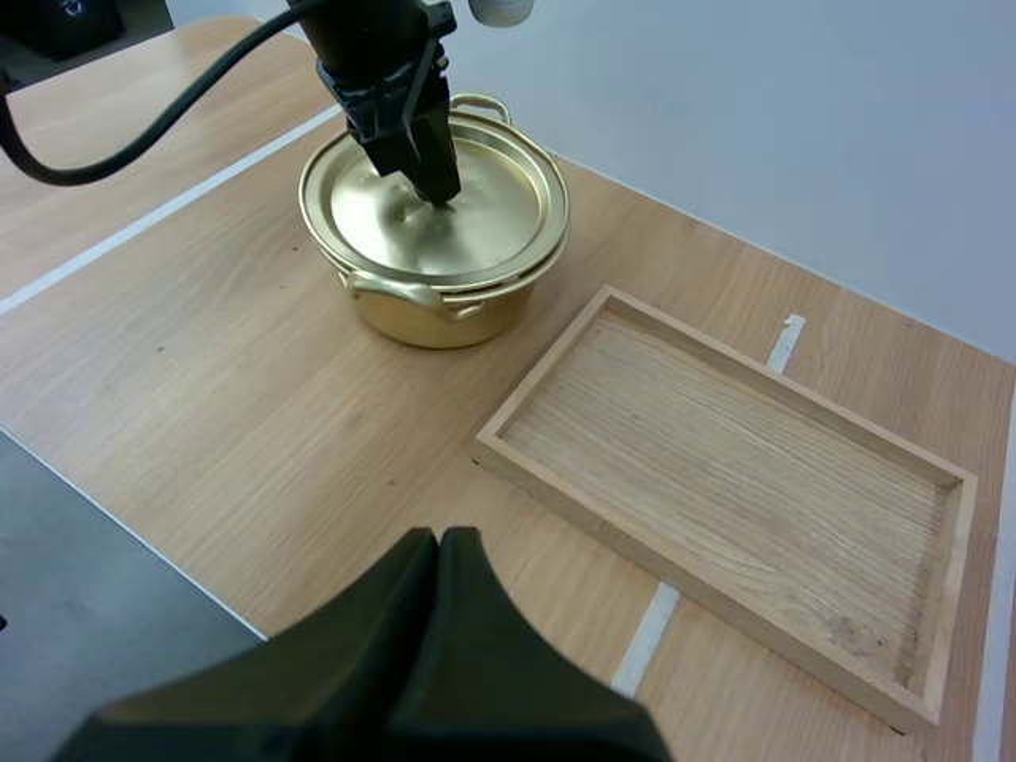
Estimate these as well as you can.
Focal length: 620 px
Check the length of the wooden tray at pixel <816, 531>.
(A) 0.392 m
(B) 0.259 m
B
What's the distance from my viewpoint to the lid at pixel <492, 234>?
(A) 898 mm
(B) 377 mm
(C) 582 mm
B
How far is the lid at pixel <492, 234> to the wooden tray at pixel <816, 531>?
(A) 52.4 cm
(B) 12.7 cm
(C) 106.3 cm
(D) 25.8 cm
D
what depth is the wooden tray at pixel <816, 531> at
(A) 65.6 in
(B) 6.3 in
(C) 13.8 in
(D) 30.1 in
C
